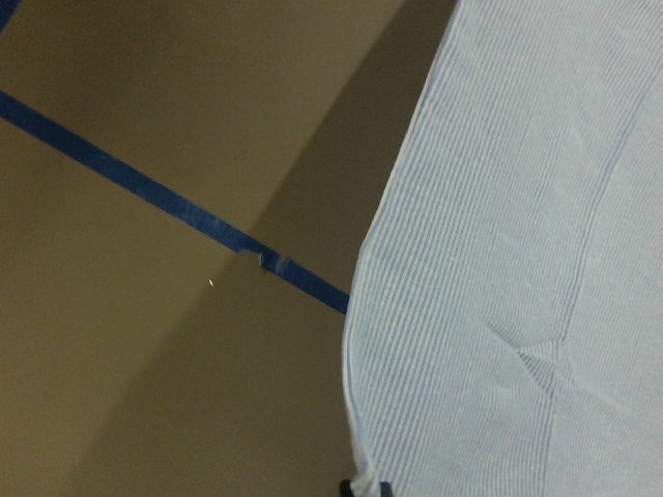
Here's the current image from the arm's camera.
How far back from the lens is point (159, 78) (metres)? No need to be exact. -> 0.23 m.
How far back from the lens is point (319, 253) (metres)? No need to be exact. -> 0.26 m.
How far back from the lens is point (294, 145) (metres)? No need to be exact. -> 0.25 m.
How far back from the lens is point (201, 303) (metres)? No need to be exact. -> 0.25 m.
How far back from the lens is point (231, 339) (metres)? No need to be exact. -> 0.26 m.
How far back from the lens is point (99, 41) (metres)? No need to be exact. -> 0.23 m.
